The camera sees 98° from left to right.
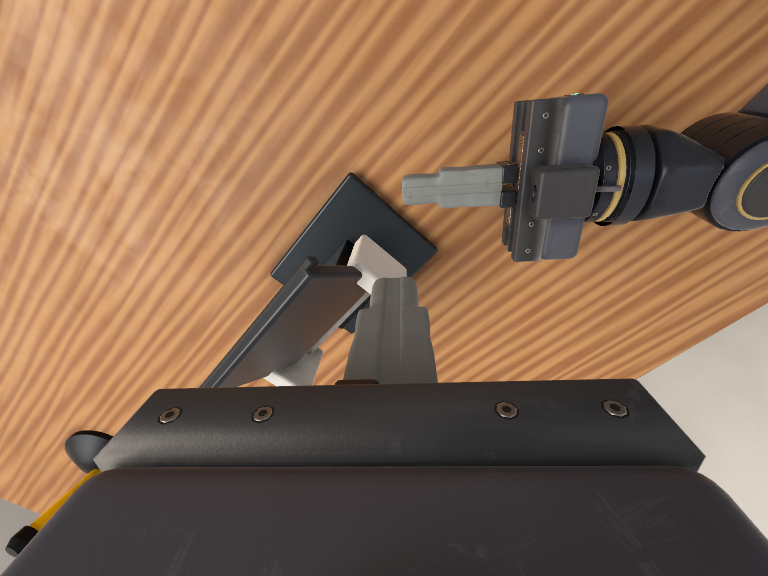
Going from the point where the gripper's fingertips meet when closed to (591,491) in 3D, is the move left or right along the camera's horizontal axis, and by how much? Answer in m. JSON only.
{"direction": "right", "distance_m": 0.026}

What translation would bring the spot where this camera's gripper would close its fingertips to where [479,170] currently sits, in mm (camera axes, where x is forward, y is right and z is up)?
(80, 64, 89)

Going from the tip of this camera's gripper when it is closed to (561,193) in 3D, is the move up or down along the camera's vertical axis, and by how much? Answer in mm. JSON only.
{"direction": "up", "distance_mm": 64}

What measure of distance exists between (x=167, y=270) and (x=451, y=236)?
35.3 centimetres

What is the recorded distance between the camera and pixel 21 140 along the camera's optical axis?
0.357 meters

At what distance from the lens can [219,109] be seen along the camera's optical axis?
0.333m

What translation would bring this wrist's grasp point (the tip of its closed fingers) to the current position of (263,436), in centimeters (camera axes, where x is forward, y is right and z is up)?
(-9.8, -2.9, -2.5)

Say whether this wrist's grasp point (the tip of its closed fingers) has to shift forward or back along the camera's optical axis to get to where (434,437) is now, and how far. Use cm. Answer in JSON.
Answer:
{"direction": "back", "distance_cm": 10.1}

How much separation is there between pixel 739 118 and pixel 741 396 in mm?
685

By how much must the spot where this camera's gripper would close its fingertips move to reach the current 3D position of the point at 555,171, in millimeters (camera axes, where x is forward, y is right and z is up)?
(45, 101, 76)

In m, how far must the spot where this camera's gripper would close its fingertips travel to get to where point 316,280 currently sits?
0.054

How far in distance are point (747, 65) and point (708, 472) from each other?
26.51 inches

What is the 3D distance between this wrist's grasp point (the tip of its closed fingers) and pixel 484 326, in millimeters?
304

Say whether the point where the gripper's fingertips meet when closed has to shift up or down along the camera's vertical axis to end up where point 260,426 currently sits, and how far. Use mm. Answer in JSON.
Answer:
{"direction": "down", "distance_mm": 24}

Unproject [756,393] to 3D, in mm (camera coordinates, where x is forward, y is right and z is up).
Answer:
(625, 694, -197)

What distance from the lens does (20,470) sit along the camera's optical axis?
644 mm

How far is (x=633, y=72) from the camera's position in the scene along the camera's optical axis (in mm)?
302

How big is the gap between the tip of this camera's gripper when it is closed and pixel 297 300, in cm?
6.7

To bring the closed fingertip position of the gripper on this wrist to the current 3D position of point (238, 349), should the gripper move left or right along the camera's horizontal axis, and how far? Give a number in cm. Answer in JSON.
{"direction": "left", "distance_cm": 9.9}

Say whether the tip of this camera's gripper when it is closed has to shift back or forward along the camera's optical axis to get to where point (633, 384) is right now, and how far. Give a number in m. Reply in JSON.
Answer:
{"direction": "back", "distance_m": 0.093}
